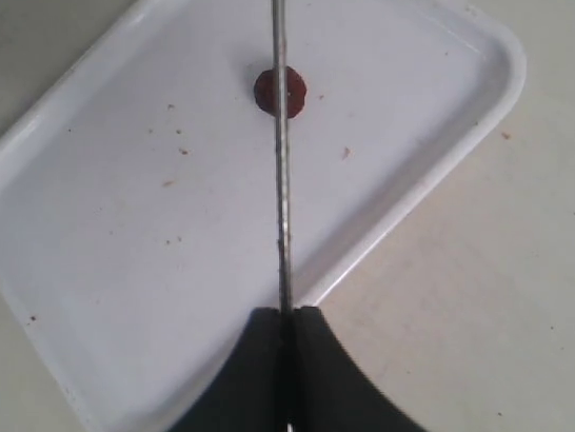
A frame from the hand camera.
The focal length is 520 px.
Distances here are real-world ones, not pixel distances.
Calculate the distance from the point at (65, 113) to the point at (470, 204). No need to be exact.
0.22 m
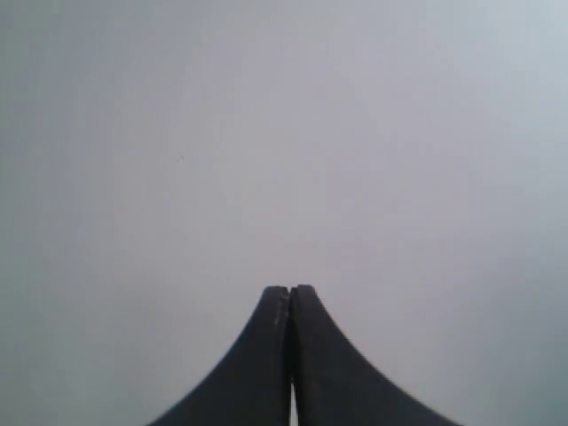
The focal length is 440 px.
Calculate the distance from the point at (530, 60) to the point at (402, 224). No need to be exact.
0.26 m
